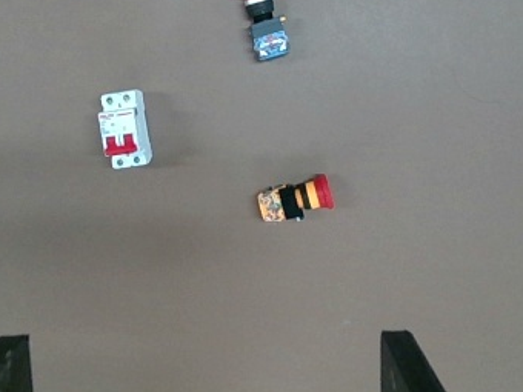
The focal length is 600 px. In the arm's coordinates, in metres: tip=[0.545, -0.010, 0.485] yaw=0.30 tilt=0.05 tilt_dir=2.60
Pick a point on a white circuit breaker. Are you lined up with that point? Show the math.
White circuit breaker: at (126, 146)
Going straight down, the gripper lands at: (246, 147)
Error right in the image ≈ -0.116 m
Error up in the image ≈ 0.009 m
Image right, in the arm's axes = (cos(yaw), sin(yaw)) = (cos(0.30), sin(0.30)) = (0.955, 0.296)
Image up, in the arm's axes = (-sin(yaw), cos(yaw)) = (-0.296, 0.955)
Move = error right × image right + error up × image up = -0.116 × (0.955, 0.296) + 0.009 × (-0.296, 0.955) = (-0.113, -0.026) m
Target = tip + move = (0.545, -0.010) + (-0.113, -0.026) = (0.432, -0.036) m
Distance to move = √((-0.113)² + (-0.026)²) = 0.116 m
Lined up (within 0.02 m)? 0.116 ≥ 0.02, so no
